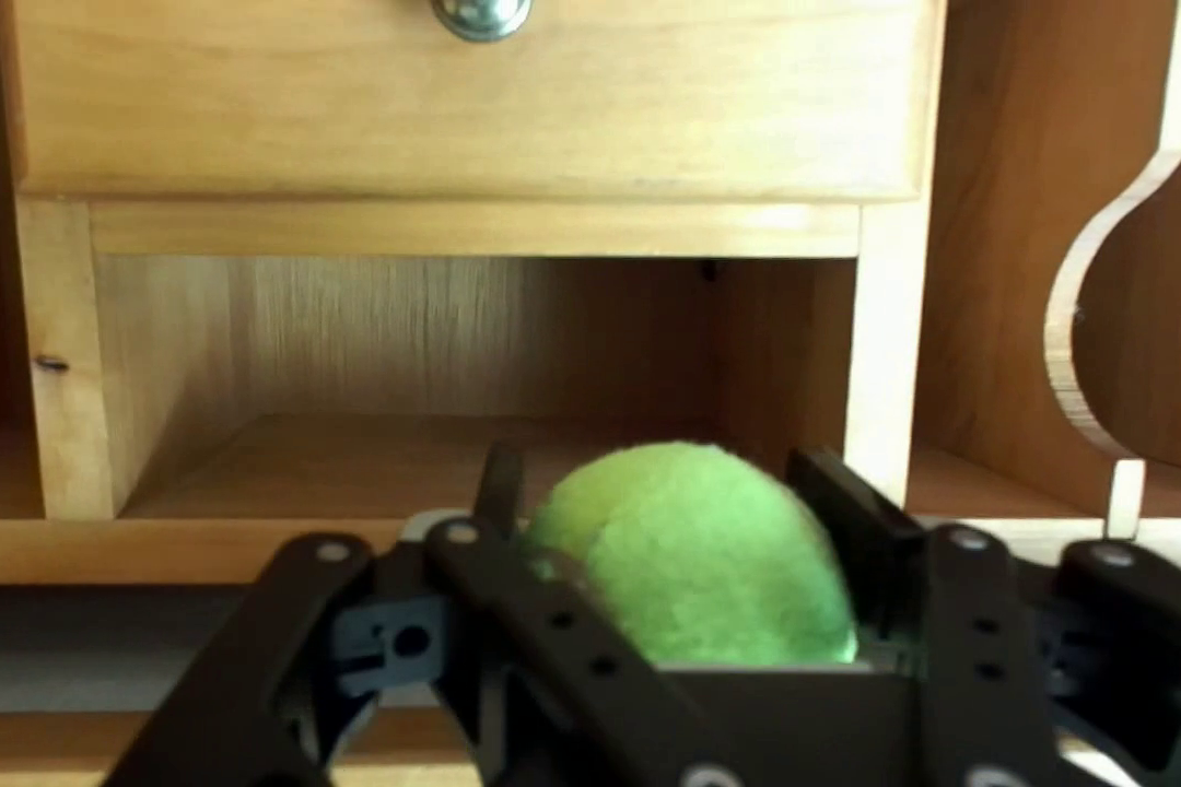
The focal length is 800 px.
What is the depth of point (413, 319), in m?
0.345
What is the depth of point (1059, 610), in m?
0.113
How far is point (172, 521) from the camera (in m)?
0.211
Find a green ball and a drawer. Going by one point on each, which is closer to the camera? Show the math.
Green ball: at (698, 544), depth ≈ 13.1 cm
Drawer: at (682, 100), depth ≈ 17.9 cm
Comparison: 13.1 < 17.9
Closer: green ball
